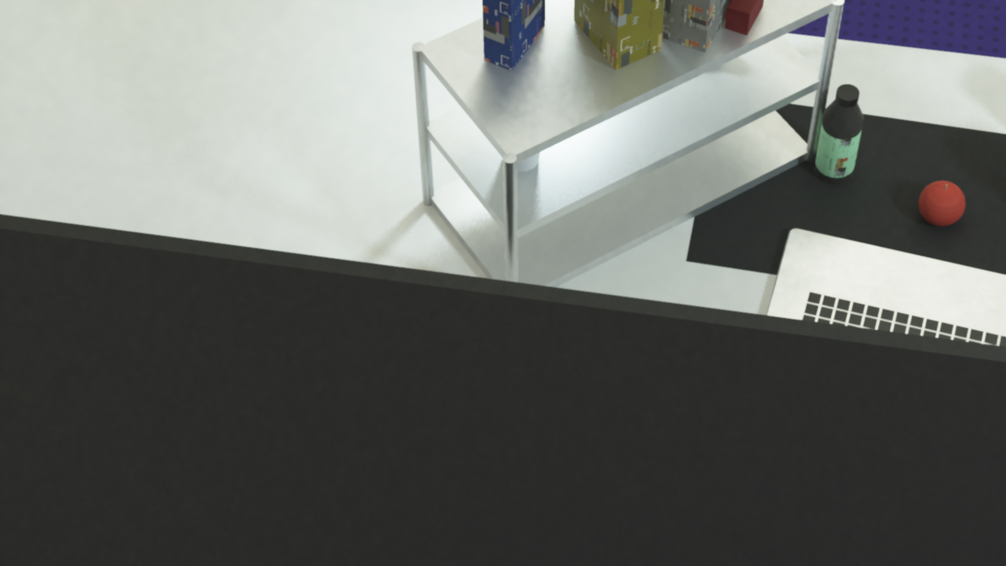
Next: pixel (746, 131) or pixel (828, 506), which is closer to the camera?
pixel (828, 506)
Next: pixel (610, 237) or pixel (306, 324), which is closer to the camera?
pixel (306, 324)
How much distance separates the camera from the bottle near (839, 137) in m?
2.63m
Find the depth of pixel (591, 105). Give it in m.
2.39m
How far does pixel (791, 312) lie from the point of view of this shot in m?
2.56m
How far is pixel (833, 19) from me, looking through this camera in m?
2.51m
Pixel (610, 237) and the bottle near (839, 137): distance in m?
0.33m
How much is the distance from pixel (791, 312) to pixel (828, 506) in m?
0.29m
